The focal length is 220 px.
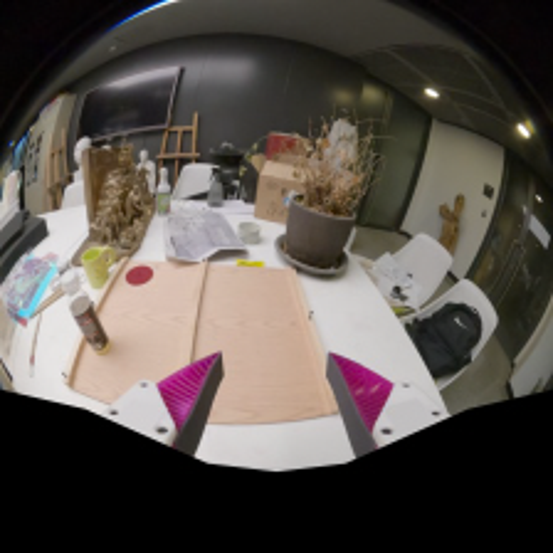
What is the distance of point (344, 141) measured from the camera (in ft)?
6.282

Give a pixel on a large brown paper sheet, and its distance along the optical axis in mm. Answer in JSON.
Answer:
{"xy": [211, 327], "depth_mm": 455}

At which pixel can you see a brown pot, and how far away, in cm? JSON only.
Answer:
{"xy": [319, 233], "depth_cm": 62.4}

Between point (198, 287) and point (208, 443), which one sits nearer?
point (208, 443)

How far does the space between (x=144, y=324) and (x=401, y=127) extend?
3.969m

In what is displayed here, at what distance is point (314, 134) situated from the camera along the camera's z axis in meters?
2.239

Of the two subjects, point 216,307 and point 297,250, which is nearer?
point 216,307

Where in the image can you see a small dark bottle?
(92, 319)

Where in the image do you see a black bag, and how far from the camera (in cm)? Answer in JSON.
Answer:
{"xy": [450, 336], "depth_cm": 71.6}

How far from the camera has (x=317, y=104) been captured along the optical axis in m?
1.980

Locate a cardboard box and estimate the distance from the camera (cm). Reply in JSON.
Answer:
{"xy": [275, 183], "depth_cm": 89.1}

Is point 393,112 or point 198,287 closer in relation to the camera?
point 198,287

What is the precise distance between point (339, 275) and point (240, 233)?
38.3 centimetres

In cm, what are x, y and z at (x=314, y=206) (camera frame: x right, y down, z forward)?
(11.8, -22.2, 66.3)

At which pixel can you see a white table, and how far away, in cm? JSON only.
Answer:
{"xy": [371, 309], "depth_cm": 60.6}

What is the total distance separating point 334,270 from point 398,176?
343.3 cm

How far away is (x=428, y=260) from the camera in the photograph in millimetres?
1167

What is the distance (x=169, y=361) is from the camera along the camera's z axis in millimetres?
361

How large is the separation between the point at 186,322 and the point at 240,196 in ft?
5.412

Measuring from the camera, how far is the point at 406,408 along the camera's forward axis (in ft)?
0.228

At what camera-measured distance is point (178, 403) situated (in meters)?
0.083

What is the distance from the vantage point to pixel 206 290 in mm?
549

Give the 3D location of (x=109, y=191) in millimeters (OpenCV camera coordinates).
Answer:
(-634, -317, 573)
